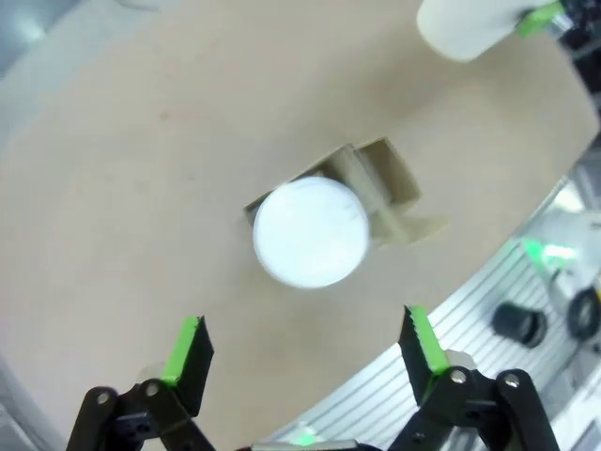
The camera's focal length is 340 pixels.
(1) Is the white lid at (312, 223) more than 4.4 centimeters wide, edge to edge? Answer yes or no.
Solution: yes
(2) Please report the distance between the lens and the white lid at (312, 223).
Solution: It's 25.6 centimeters away.
